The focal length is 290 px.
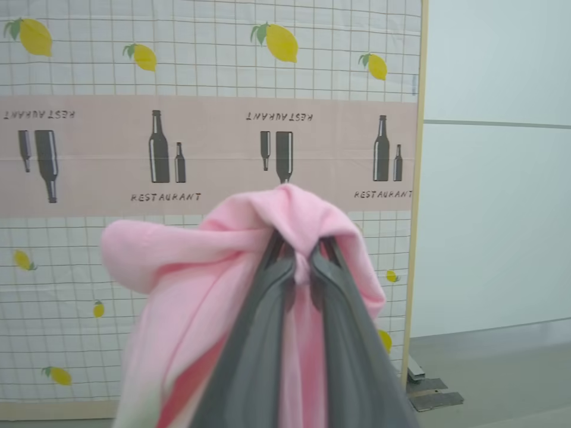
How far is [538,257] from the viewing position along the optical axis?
1.09m

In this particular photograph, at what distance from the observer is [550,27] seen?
92.9 cm

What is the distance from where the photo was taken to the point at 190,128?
71.1cm

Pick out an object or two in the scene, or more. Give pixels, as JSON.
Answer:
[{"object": "garment", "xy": [179, 267]}]

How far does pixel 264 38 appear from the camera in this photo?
27.20 inches

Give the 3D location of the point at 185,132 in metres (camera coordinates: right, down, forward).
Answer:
(-0.248, -0.203, 0.711)

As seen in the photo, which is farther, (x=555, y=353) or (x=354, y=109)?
(x=555, y=353)

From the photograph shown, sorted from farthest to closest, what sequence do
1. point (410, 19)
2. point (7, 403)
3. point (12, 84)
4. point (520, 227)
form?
point (520, 227), point (7, 403), point (410, 19), point (12, 84)

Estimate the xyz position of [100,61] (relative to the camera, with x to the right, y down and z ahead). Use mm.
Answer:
(-430, -355, 655)

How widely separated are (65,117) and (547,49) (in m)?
1.51

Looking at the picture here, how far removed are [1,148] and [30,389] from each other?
0.66m

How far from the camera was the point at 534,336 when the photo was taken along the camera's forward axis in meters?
1.16

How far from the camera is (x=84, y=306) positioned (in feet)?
2.51

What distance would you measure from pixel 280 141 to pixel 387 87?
12.65 inches

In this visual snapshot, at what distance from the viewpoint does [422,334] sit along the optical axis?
108.3cm

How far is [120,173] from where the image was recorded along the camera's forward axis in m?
0.71

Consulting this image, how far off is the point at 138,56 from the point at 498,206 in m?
1.22

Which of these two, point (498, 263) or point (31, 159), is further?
point (498, 263)
